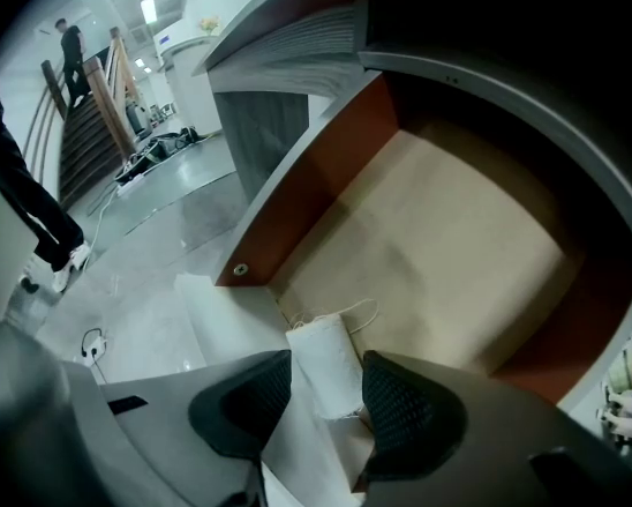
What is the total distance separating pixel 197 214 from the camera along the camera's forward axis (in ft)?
2.859

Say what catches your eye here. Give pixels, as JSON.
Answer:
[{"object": "open desk drawer", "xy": [448, 243]}, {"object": "stair railing", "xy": [107, 103]}]

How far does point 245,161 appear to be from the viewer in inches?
30.24

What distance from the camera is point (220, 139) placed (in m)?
1.379

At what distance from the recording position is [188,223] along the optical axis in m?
0.867

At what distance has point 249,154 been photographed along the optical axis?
0.757 m

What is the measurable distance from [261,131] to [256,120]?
5.4 cm

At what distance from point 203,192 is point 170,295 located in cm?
56.0

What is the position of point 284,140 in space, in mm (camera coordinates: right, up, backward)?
(-162, 552, -777)

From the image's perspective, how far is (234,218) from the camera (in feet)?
3.138

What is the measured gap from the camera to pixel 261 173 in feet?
2.808

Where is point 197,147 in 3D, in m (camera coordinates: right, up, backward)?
(-1.084, 0.964, -1.318)

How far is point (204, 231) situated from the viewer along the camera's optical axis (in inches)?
36.27
